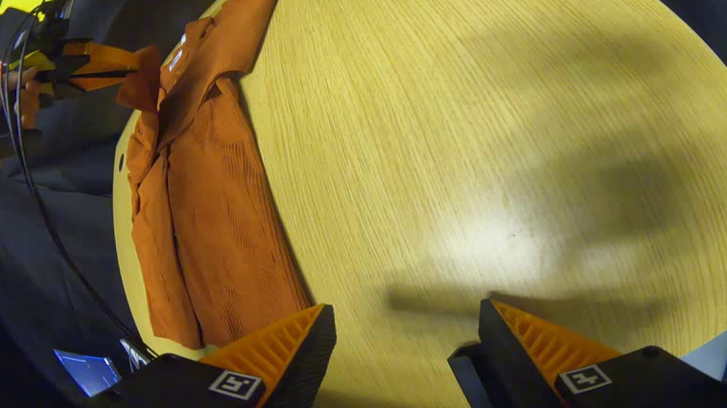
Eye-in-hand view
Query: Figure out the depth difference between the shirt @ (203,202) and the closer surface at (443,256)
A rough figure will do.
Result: Close to 15 cm.
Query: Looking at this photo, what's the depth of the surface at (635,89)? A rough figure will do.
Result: I'd estimate 10 cm.
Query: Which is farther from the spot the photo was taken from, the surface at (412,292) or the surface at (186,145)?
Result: The surface at (186,145) is the farther one.
